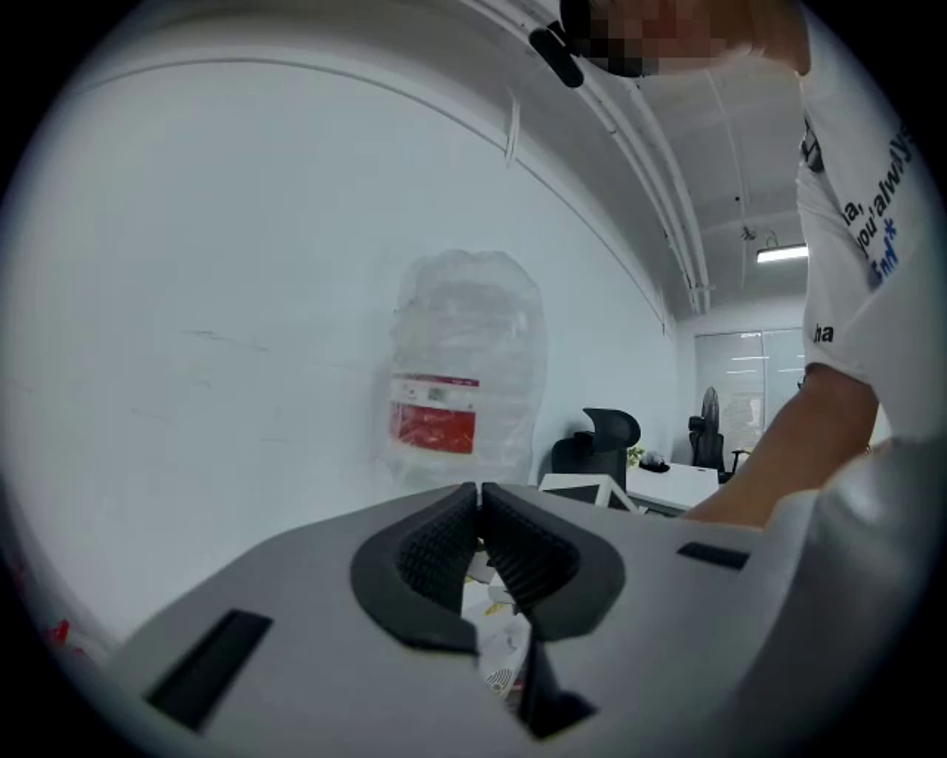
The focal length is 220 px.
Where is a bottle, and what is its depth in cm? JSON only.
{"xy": [462, 390], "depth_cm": 26.8}
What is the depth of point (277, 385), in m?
0.317
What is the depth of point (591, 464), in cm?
72.4
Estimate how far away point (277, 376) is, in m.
0.317
